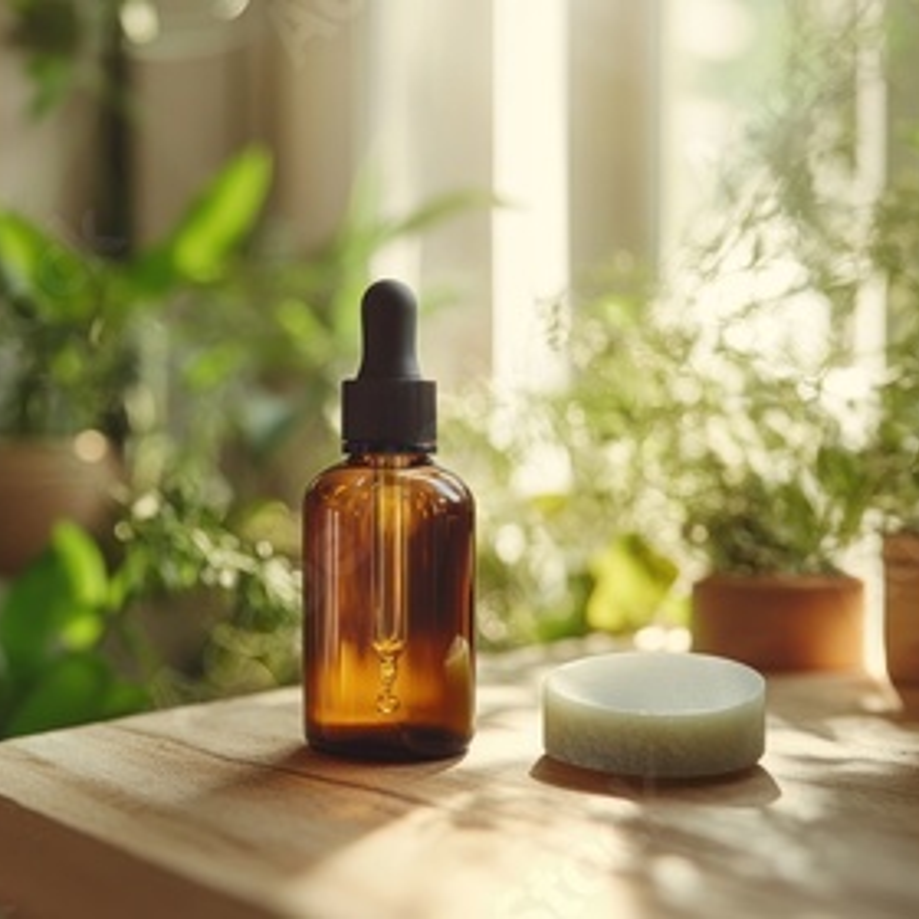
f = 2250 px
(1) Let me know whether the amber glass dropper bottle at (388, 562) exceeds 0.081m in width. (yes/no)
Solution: no
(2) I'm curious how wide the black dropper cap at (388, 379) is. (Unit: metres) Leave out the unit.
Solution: 0.020
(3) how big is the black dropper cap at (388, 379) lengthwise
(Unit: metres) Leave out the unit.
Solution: 0.038
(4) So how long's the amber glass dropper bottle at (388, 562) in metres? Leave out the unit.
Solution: 0.107
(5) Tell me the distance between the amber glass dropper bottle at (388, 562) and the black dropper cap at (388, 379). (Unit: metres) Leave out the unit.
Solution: 0.042
